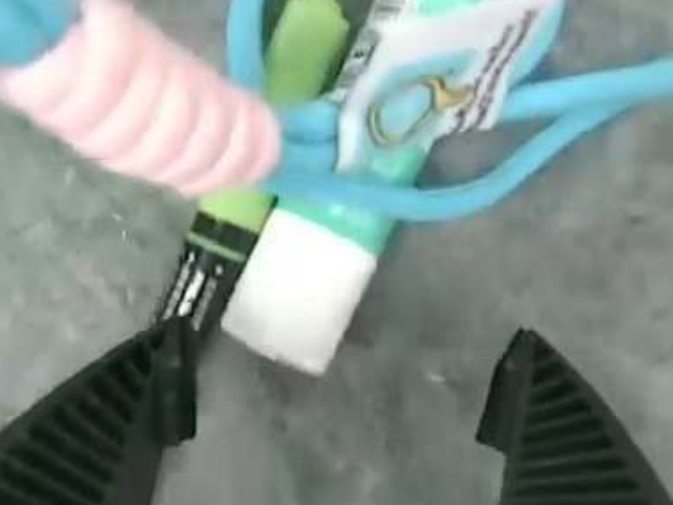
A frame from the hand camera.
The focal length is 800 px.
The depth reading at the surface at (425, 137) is 5.3 inches.
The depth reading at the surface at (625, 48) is 6.1 inches.
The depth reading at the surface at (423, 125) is 5.2 inches.
